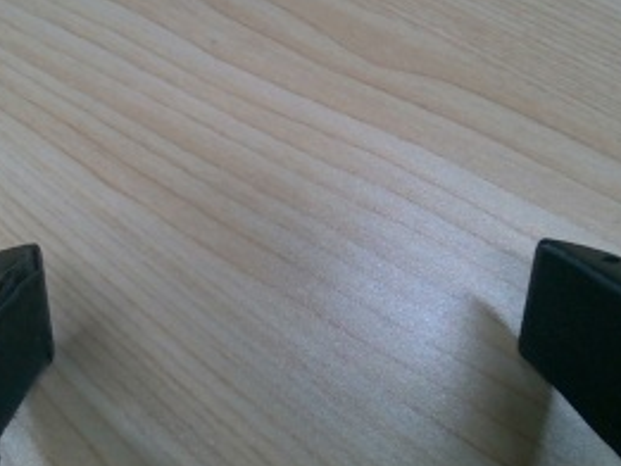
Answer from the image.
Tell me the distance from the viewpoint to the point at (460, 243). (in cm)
11.7 centimeters

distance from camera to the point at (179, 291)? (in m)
0.104 meters

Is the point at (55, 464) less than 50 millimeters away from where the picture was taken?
no

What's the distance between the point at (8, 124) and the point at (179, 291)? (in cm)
6.1 centimeters

